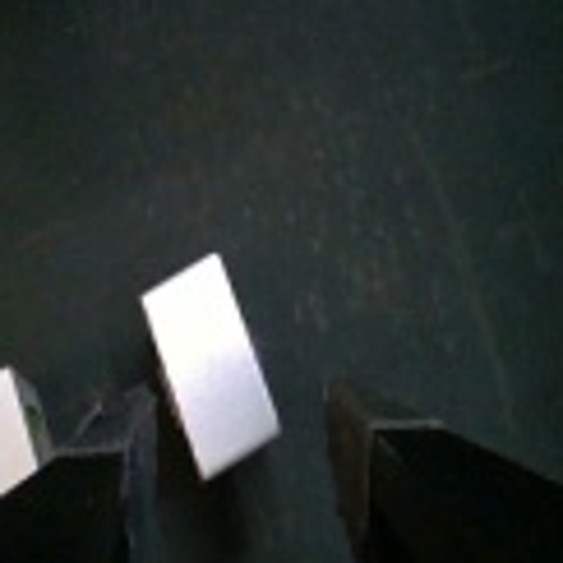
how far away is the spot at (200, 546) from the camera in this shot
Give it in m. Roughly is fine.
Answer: 0.20 meters
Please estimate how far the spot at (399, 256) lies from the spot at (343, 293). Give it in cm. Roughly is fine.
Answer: 2 centimeters
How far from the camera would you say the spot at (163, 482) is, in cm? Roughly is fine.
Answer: 20 centimeters
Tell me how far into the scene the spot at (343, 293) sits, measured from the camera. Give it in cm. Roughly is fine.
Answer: 22 centimeters
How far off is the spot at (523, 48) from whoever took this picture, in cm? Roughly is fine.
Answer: 24 centimeters
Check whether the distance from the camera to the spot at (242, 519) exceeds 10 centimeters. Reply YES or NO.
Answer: YES
